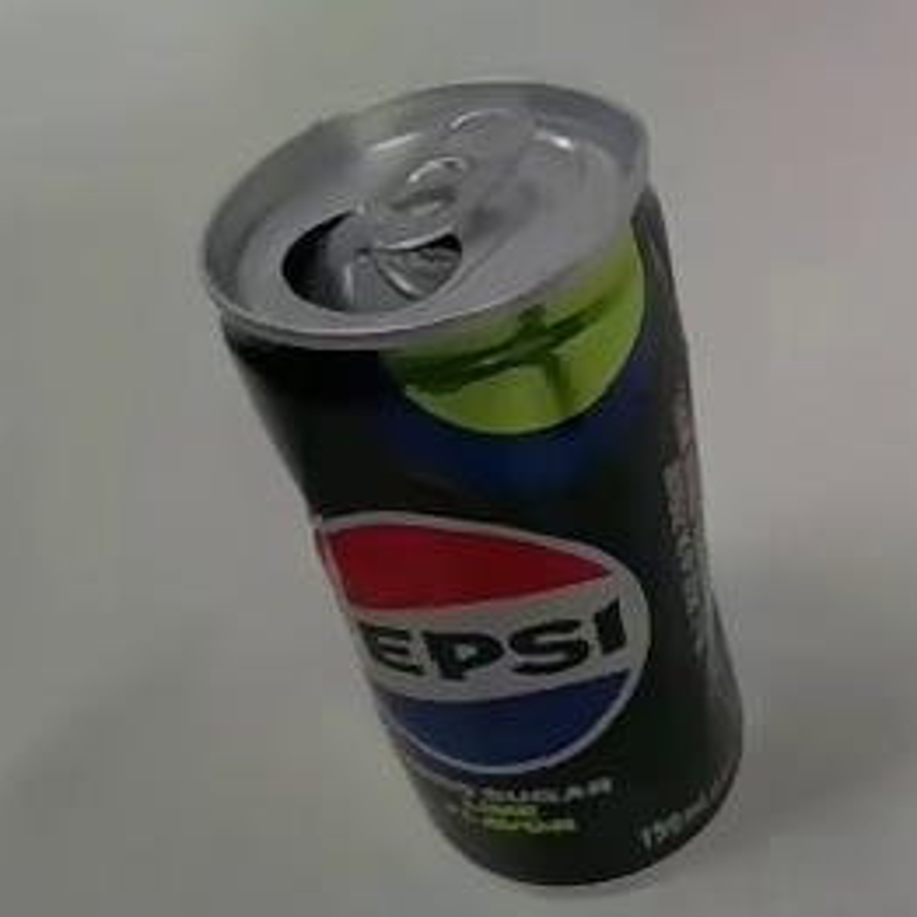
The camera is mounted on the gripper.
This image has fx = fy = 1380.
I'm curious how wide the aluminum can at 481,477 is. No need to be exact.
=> 46 mm
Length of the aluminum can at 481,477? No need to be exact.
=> 111 mm
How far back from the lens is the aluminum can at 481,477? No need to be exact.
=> 148 mm
